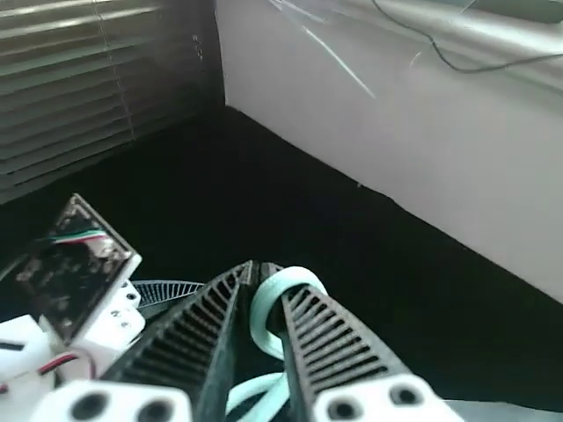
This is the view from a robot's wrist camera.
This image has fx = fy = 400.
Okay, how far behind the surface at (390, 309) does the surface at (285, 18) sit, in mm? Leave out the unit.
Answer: 131
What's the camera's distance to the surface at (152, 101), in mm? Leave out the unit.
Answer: 786
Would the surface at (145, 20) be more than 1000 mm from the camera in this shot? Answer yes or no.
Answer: No
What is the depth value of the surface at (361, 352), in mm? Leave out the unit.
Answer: 91
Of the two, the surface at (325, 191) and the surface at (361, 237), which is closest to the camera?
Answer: surface at (361, 237)
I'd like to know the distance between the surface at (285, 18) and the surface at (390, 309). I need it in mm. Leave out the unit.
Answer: 451
